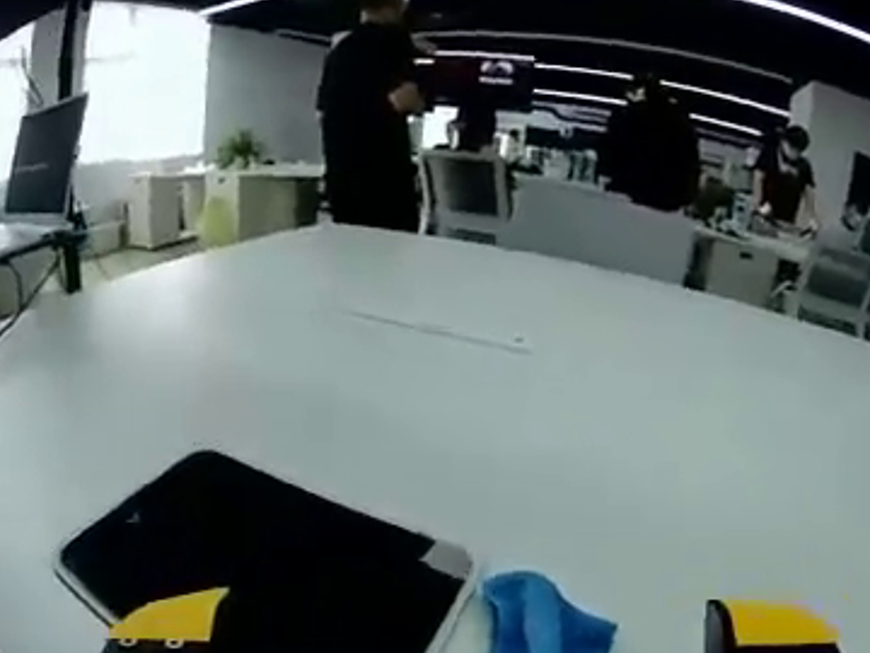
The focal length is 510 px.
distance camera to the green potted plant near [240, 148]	3.840 meters.
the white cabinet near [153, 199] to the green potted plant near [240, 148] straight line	0.919 meters.
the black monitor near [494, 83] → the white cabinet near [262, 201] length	2.080 meters.
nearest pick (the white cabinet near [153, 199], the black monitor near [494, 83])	The black monitor.
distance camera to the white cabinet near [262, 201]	3.722 meters.
